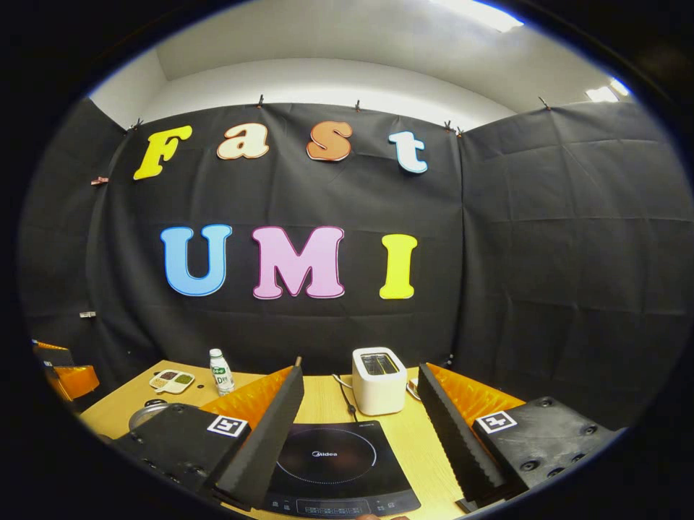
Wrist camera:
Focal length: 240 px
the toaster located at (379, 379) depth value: 0.482 meters
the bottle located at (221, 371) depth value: 0.539 meters
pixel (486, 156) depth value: 0.983 meters
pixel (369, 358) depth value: 0.609 meters
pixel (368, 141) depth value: 1.024 meters
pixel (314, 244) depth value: 0.933 meters
